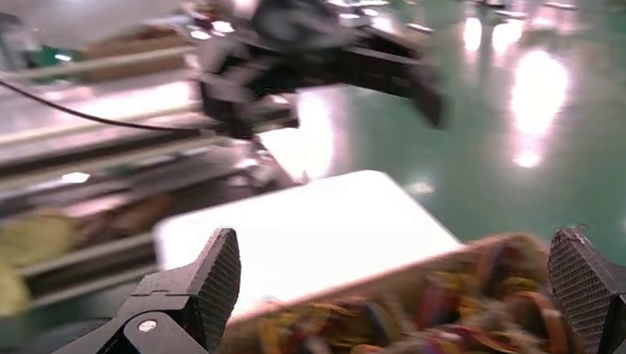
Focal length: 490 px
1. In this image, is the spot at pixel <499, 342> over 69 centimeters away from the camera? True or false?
false
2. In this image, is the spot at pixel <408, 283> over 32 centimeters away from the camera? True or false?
true
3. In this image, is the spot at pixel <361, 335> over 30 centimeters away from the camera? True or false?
true
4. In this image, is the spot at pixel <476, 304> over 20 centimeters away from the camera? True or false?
true
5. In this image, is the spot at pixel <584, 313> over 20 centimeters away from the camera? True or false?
false
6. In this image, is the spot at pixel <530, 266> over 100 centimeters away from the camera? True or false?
false
